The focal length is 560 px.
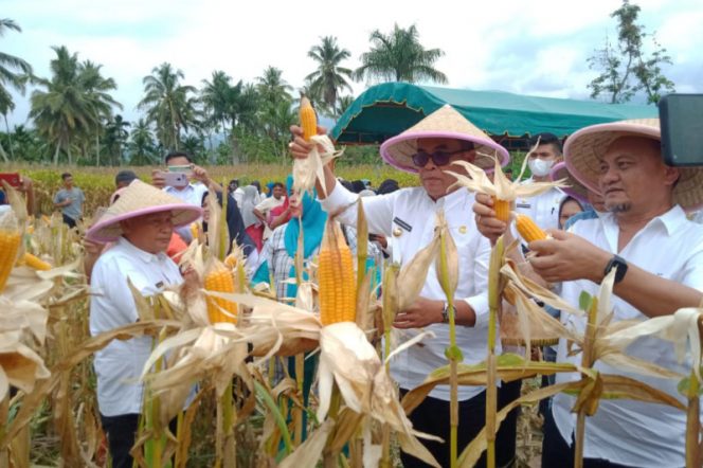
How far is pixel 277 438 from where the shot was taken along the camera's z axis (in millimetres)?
1410

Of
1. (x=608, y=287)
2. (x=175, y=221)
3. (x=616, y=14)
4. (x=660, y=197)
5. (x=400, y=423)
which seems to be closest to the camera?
(x=400, y=423)

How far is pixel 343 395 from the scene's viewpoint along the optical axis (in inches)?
35.4

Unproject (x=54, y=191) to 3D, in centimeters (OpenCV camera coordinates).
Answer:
(-986, -142, 1852)

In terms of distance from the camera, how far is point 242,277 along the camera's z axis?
1.14 m

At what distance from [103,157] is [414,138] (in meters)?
68.0

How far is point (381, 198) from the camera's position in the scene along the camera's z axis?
2246 millimetres

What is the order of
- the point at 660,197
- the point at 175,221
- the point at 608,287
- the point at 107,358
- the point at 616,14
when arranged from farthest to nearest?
the point at 616,14
the point at 175,221
the point at 107,358
the point at 660,197
the point at 608,287

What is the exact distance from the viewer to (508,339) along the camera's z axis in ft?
4.58

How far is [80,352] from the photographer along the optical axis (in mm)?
1274

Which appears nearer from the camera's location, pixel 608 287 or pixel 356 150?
pixel 608 287

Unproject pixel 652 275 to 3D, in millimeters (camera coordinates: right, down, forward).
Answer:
(646, 90, 1197)

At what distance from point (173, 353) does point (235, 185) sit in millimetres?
10173

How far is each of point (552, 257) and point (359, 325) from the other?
451 millimetres

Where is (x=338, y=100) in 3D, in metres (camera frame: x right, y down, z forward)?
(-1.10, -11.09, 46.19)

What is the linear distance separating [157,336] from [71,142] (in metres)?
57.9

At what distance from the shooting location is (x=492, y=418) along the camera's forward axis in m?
1.09

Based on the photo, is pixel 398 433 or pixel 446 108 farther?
pixel 446 108

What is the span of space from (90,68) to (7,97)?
50.9 ft

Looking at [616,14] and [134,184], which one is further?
[616,14]

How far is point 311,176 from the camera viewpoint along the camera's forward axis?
1766 millimetres

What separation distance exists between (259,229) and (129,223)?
3618 millimetres

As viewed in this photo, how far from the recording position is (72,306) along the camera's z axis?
2.97 meters
